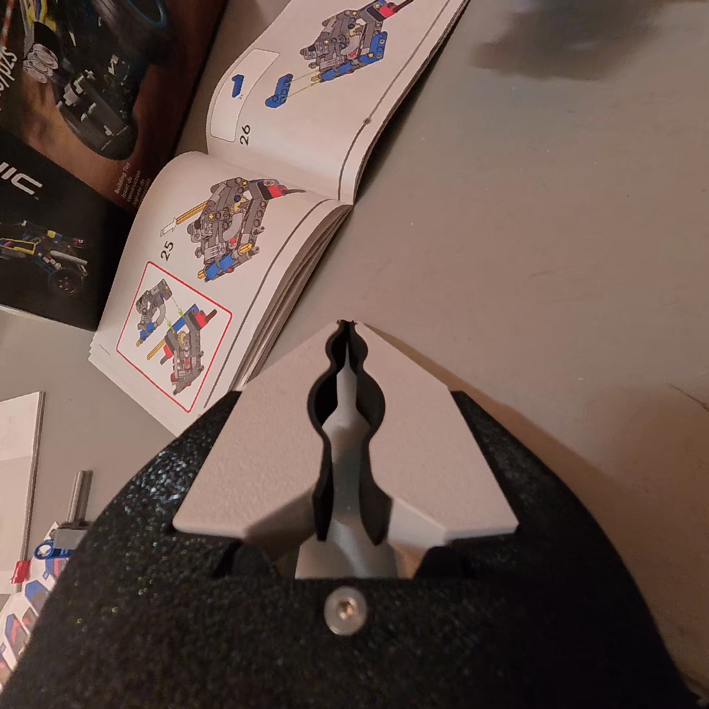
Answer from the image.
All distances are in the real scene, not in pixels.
point (x=628, y=530) → point (x=225, y=365) length	0.157 m.
point (x=85, y=588) → point (x=693, y=15) length	0.250 m.
point (x=628, y=530) vs point (x=85, y=588) nearer	Point (x=85, y=588).
Euclidean point (x=470, y=345)–point (x=123, y=474)	0.174 m.
nearer of point (x=225, y=365) and point (x=470, y=345)	Point (x=470, y=345).
camera depth of point (x=360, y=170)	0.163 m.
point (x=693, y=15) camera range	0.140 m.
